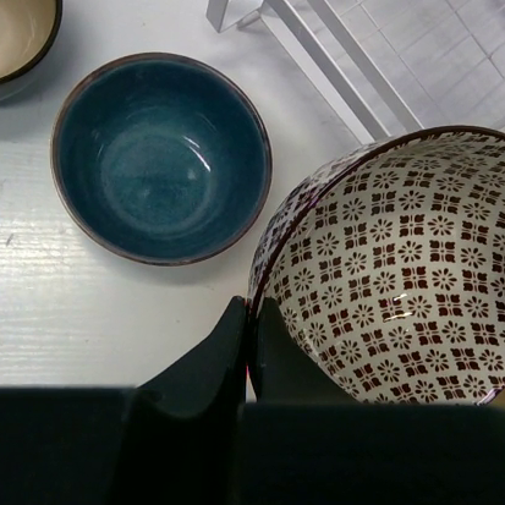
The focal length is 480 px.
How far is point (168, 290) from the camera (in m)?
0.36
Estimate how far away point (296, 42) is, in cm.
35.2
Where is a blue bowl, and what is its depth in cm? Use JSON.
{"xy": [162, 155], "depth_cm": 36.2}
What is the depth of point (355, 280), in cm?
19.5
